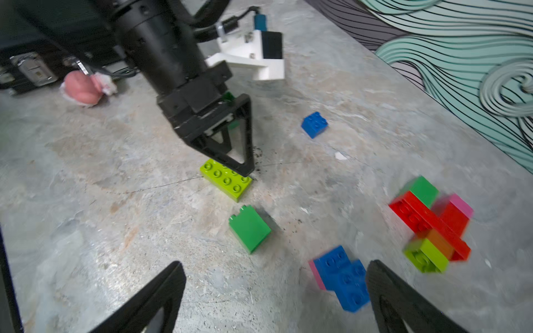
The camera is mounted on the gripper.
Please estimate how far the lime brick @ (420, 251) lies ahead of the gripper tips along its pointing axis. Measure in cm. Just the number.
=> 10.9
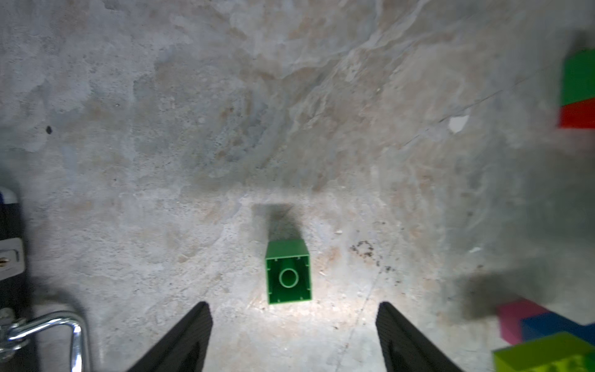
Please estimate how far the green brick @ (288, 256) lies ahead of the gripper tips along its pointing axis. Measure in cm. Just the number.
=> 4.9
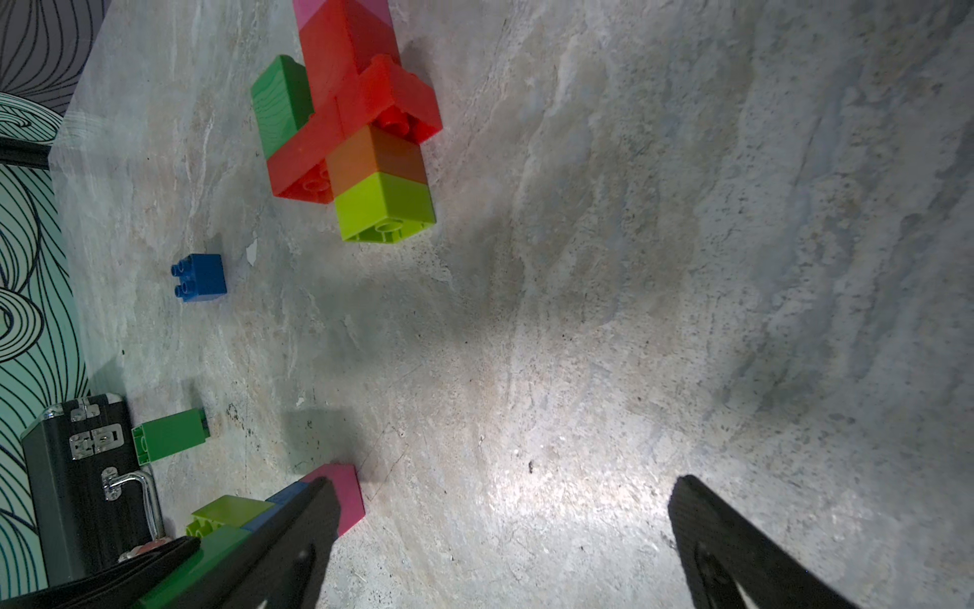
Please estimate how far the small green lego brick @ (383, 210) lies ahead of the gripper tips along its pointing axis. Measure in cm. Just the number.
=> 8.5
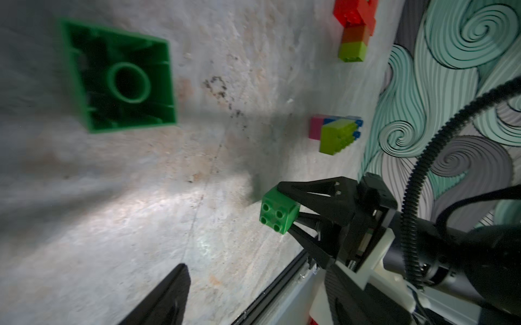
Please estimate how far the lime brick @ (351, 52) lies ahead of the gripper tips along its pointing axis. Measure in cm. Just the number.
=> 25.9
